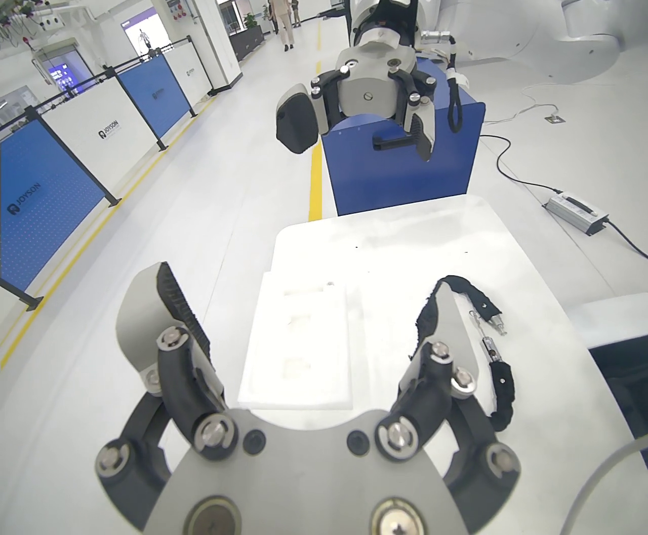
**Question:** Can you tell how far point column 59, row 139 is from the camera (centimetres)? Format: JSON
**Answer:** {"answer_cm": 235.2}

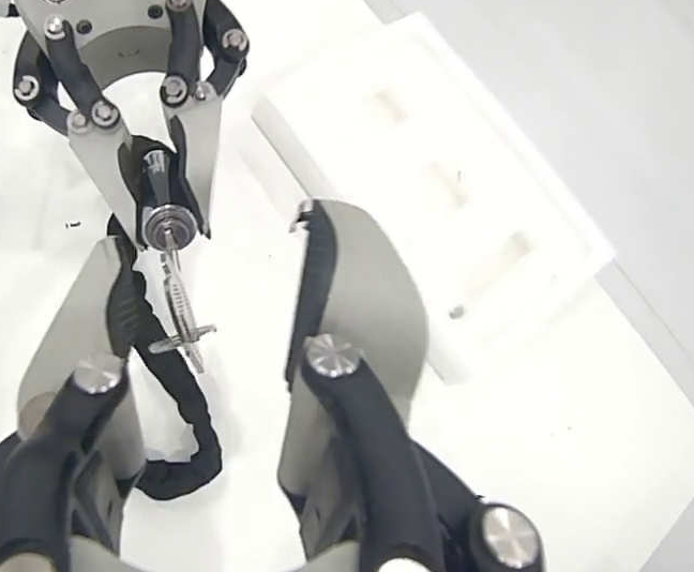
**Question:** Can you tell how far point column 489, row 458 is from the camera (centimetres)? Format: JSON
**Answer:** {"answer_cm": 48.3}

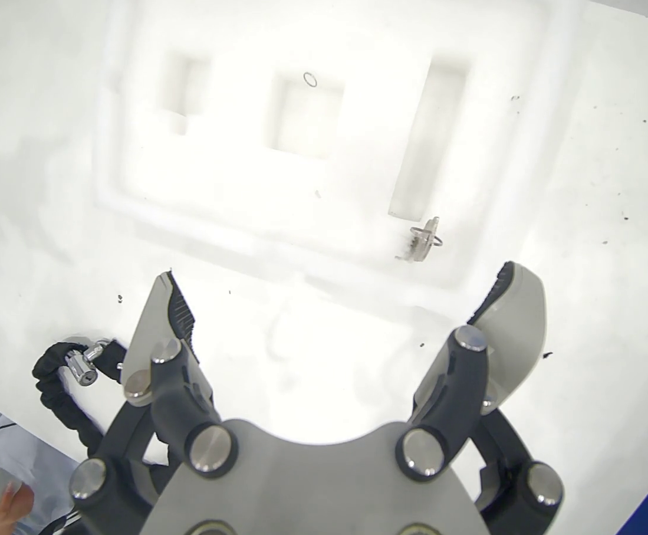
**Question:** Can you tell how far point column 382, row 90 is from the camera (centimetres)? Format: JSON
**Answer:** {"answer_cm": 16.4}

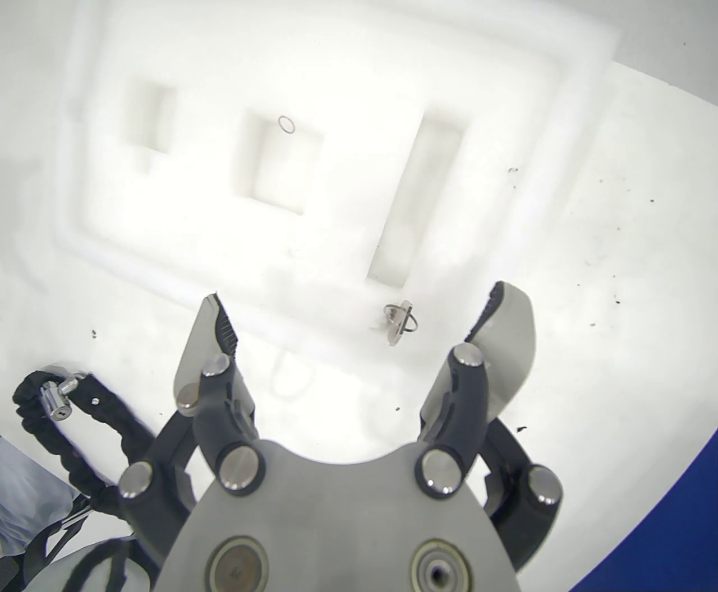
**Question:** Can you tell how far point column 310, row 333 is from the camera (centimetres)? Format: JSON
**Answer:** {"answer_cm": 17.8}

